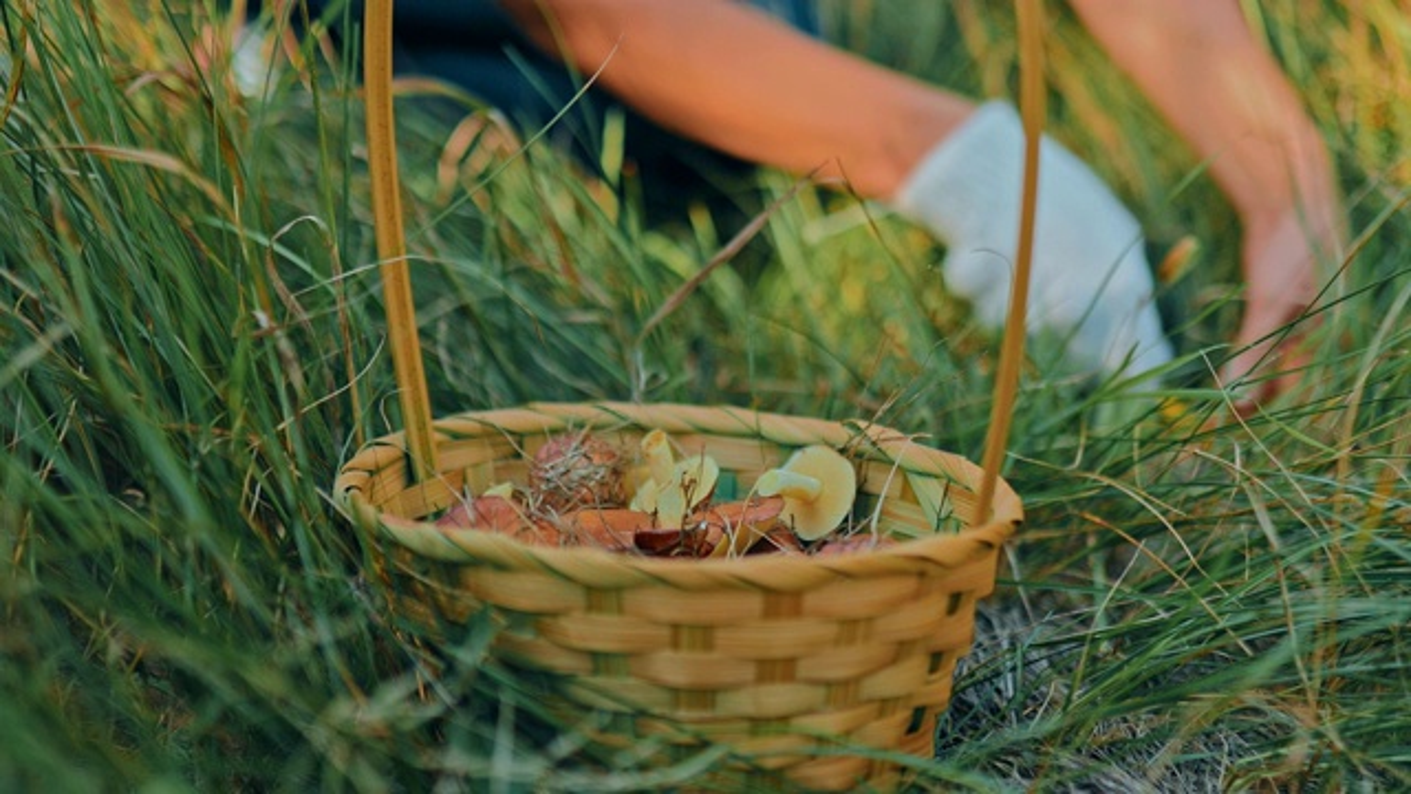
(1) Give me the direct distance from the mushroom at (812, 490) to the basket rim at (660, 567). Tell me briefly.
Solution: ~5.4 in
(2) Tell me the actual length of the basket rim at (660, 567). Tell me briefly.
Solution: About 8.2 in, I think.
(3) how wide the mushroom at (812, 490) is? Tell me briefly.
Solution: 1.4 in wide.
(4) Could you estimate how far the basket rim at (660, 567) is from the camera? Tell me briefly.
Solution: 27.9 in, roughly.
